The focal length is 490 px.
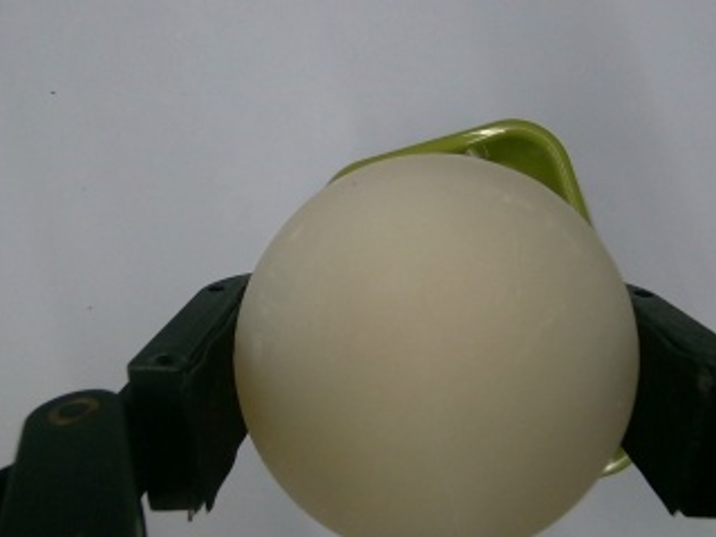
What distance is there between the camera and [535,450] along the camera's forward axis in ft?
0.213

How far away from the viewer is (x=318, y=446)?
0.226 ft

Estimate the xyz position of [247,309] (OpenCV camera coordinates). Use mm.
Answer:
(-17, 6, 77)

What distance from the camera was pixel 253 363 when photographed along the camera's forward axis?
0.241 feet

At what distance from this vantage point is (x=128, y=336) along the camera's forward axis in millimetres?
210

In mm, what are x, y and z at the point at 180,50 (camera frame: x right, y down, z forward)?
(-79, -97, 218)

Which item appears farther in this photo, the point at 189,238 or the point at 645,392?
the point at 189,238

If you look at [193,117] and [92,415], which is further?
[193,117]

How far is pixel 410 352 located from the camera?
0.213 feet

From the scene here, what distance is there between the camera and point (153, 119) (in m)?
0.216

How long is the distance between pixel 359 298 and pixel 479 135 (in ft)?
0.397

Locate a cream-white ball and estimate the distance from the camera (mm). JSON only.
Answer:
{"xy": [437, 345], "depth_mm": 64}

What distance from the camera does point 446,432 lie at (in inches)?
2.54

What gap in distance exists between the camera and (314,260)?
0.071 metres

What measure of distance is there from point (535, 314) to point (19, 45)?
260 mm

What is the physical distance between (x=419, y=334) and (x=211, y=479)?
3.7 cm

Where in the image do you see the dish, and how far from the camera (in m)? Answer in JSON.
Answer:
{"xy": [520, 153], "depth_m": 0.178}

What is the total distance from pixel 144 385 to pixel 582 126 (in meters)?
0.203
